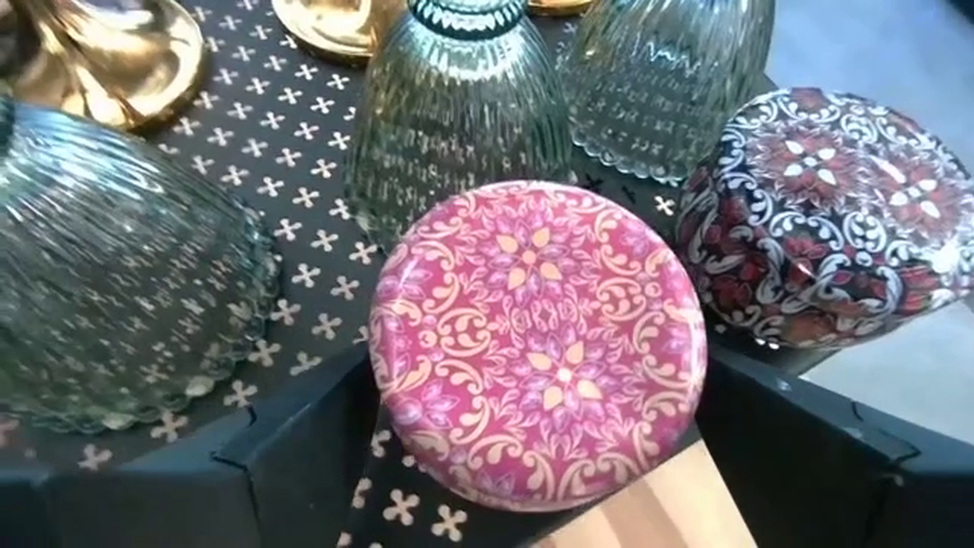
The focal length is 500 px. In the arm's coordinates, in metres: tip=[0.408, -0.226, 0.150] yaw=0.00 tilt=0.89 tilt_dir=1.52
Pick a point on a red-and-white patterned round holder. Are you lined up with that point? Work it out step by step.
Red-and-white patterned round holder: at (830, 221)
Going straight down, the gripper lands at: (543, 359)
Error right in the image ≈ 0.056 m
Error up in the image ≈ 0.021 m
Image right, in the arm's axes = (cos(yaw), sin(yaw)) = (cos(0.00), sin(0.00)) = (1.000, 0.000)
Image up, in the arm's axes = (-sin(yaw), cos(yaw)) = (0.000, 1.000)
Move = error right × image right + error up × image up = 0.056 × (1.000, 0.000) + 0.021 × (0.000, 1.000) = (0.056, 0.021) m
New position = tip + move = (0.408, -0.226) + (0.056, 0.021) = (0.464, -0.205) m
Length of the move = √(0.056² + 0.021²) = 0.060 m
Lined up (within 0.02 m)? 0.060 ≥ 0.02, so no
